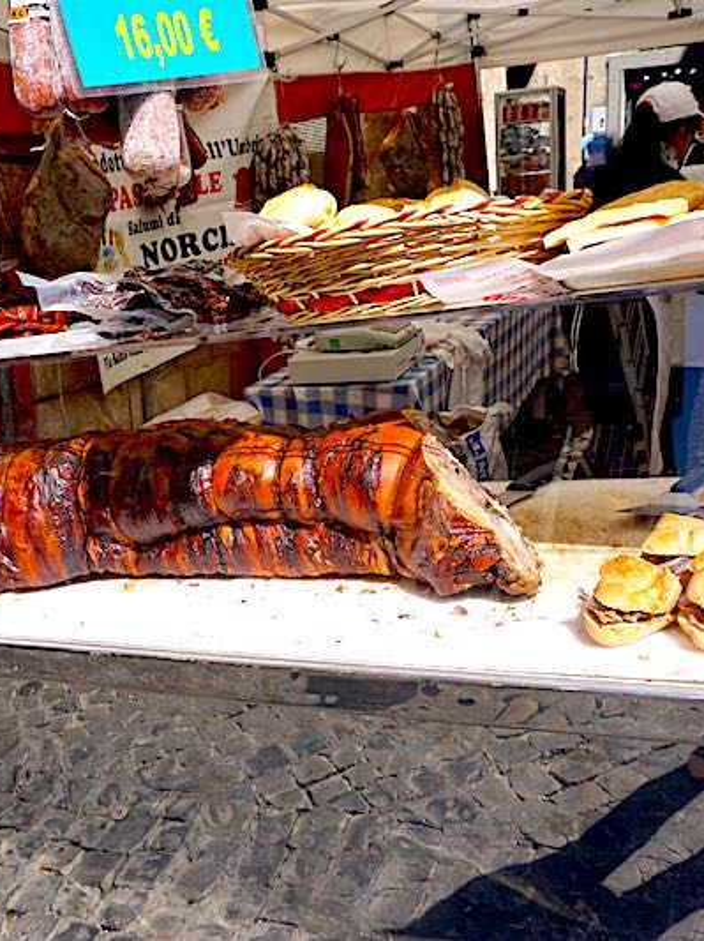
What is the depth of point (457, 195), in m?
1.698
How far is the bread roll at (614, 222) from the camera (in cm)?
141.7
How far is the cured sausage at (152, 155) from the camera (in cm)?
185.3
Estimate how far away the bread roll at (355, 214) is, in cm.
166.2
